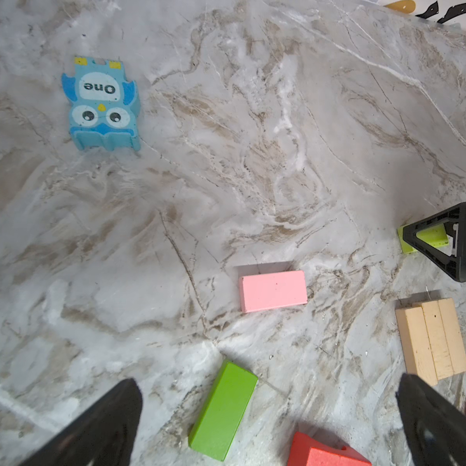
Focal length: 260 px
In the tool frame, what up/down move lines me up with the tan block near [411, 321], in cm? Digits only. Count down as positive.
10.6
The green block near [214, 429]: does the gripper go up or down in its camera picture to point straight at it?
down
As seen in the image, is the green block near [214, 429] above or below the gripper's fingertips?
Below
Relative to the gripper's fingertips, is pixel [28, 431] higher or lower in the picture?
Lower
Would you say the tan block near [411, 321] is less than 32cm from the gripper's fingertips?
Yes
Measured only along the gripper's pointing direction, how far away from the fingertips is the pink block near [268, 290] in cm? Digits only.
13.1
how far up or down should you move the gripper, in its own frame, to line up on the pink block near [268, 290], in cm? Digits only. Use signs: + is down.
5.1
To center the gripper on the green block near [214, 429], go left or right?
left
